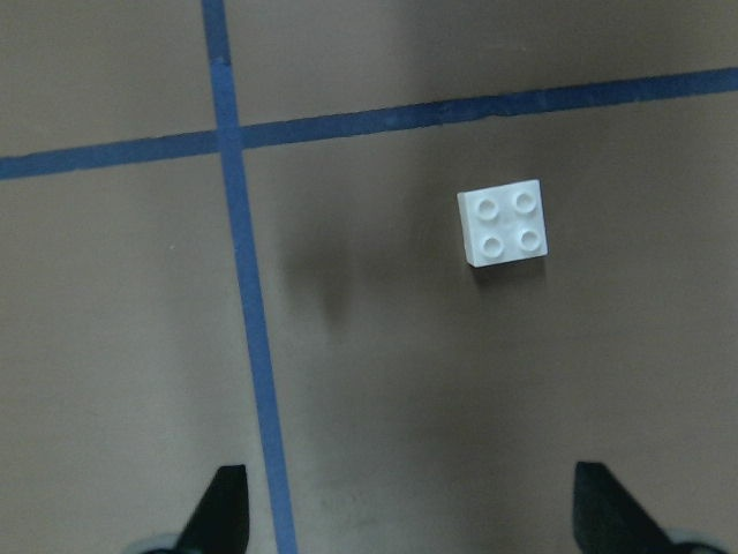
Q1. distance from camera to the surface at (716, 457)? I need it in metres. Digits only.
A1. 0.263

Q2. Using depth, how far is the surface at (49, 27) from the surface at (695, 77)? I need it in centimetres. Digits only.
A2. 28.8

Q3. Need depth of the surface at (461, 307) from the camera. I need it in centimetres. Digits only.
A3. 25.3

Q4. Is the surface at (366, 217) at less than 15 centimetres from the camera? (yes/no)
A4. no

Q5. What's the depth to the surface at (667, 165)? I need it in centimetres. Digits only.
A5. 24.5

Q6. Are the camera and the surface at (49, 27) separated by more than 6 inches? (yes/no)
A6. yes

